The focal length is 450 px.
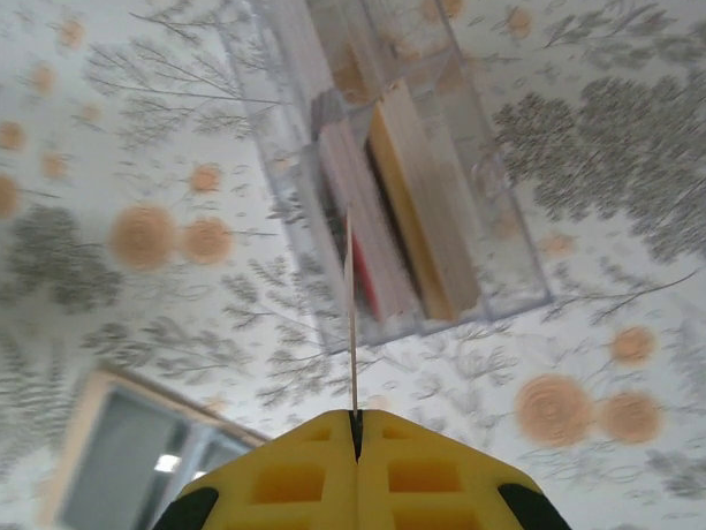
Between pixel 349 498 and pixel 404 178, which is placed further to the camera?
pixel 404 178

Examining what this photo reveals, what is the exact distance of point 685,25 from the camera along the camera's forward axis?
0.25 meters

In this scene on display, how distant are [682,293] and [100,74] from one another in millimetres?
369

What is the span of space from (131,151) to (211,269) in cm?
9.1

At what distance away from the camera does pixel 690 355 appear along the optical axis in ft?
0.79

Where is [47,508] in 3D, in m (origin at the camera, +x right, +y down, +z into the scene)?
(-0.190, 0.151, 0.276)

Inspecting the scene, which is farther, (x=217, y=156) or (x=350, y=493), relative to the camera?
(x=217, y=156)

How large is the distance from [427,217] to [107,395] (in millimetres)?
233

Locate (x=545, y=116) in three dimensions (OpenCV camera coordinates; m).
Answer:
(0.109, -0.084, 0.253)

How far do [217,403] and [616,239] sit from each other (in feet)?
0.81

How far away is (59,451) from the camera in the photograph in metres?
0.28

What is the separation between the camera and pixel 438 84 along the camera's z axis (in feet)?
0.85

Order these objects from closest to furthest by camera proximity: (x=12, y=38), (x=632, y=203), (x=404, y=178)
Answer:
(x=404, y=178)
(x=632, y=203)
(x=12, y=38)

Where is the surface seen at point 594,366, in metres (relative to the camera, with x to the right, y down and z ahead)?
(0.132, 0.056, 0.245)

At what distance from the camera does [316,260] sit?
264 millimetres

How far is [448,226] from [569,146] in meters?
0.14

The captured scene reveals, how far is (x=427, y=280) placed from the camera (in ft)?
0.56

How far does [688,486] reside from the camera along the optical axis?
23.8 cm

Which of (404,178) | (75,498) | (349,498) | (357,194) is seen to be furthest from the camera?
(75,498)

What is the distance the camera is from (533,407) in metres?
0.25

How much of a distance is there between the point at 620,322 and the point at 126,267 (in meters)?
0.29

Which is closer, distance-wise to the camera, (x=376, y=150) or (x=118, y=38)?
(x=376, y=150)

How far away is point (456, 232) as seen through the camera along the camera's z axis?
15.8 cm
